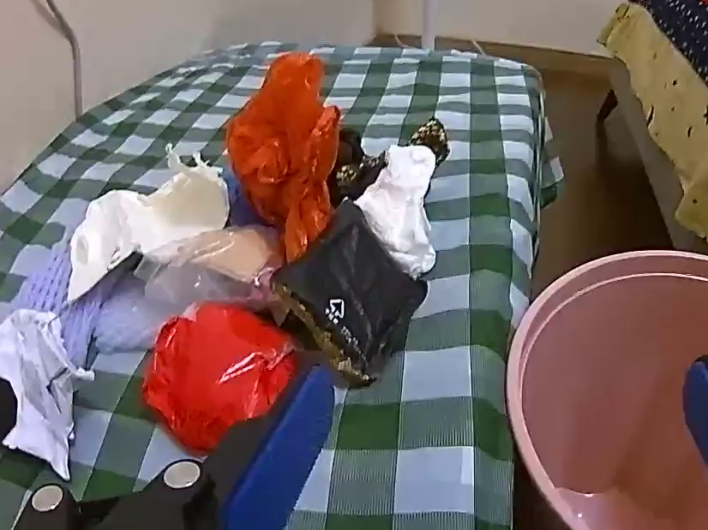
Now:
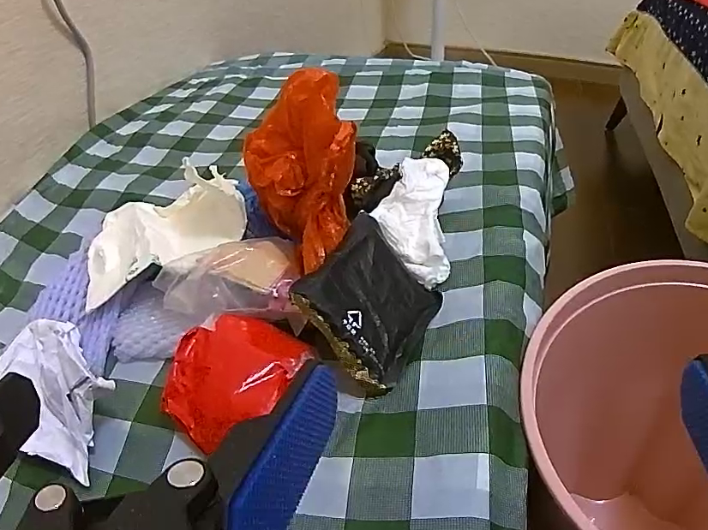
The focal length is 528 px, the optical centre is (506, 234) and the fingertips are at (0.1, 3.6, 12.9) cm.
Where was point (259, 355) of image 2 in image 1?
[240, 345]
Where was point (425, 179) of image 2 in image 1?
[411, 166]
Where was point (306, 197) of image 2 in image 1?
[289, 184]
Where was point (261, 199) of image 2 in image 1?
[244, 187]
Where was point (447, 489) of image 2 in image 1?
[431, 482]
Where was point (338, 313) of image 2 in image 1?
[320, 302]
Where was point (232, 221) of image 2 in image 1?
[215, 209]
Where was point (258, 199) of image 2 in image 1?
[241, 188]
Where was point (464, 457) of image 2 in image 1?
[448, 450]
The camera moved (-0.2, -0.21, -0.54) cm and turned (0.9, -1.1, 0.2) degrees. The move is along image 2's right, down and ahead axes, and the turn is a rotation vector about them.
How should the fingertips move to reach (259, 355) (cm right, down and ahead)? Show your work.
Same point in image 1: (240, 345)
Lens distortion: too large to triangulate
Depth: about 22.2 cm
Right of the camera: about -11.5 cm
Down from the camera: about 5.7 cm
From the fingertips = (right, down, depth) - fingertips = (-11.5, 5.7, 22.2) - (0.1, 3.6, 12.9) = (-11.6, 2.1, 9.3) cm
Between the fingers? no
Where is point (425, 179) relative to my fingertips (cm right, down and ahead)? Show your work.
Same point in image 1: (411, 166)
Lens distortion: small
Corrected for the turn = (411, 166) rotated by (-0.9, 1.1, -0.2) degrees = (421, 175)
Disparity in x = 421 - 425 = -4 px, too small to triangulate
Depth: about 35.5 cm
Right of the camera = (x - centre x) * depth / focal length = (425 - 506) * 35.5 / 528 = -5.4 cm
Down from the camera = (y - centre y) * depth / focal length = (179 - 234) * 35.5 / 528 = -3.7 cm
From the fingertips = (right, down, depth) - fingertips = (-5.4, -3.7, 35.5) - (0.1, 3.6, 12.9) = (-5.5, -7.3, 22.6) cm
Between the fingers? no
